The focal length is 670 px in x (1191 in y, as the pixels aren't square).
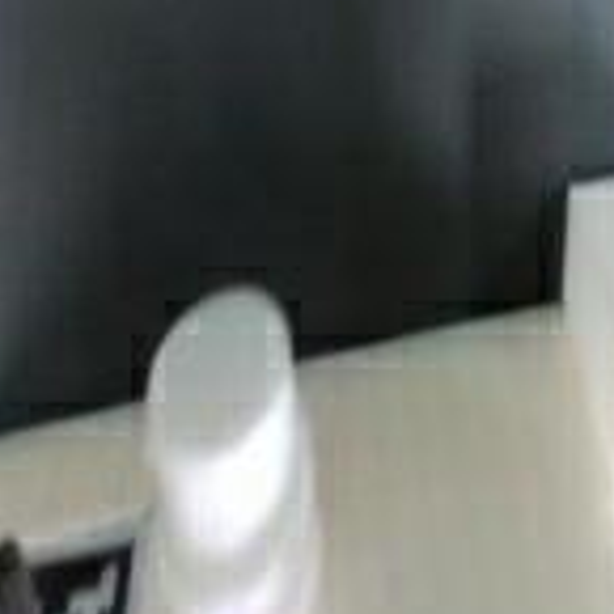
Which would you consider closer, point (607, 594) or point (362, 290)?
point (607, 594)

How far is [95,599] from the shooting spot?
11.3 cm

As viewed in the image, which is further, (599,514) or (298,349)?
(298,349)

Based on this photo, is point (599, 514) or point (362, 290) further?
point (362, 290)

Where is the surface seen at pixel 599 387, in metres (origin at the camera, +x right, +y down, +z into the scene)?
(0.051, 0.008, 0.115)

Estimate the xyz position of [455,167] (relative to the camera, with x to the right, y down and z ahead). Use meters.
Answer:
(0.027, -0.014, 0.121)

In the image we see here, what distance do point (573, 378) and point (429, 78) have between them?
0.134ft

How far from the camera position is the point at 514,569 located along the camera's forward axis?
4.03 inches

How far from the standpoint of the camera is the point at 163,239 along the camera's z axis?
123mm

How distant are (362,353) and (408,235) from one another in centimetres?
1.7

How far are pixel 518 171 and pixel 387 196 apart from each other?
0.03m

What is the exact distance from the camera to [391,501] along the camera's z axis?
0.368ft

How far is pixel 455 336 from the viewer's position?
0.426 ft

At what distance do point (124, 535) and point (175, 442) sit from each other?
0.03m

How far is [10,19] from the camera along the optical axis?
0.11 m

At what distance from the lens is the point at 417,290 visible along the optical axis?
12.9 cm

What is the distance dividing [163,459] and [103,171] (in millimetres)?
39

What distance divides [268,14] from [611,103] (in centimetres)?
6.2

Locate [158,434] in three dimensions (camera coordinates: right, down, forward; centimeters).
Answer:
(-2.0, 1.0, 9.3)

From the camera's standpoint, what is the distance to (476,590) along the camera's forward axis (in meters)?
0.10

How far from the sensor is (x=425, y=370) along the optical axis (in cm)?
12.6
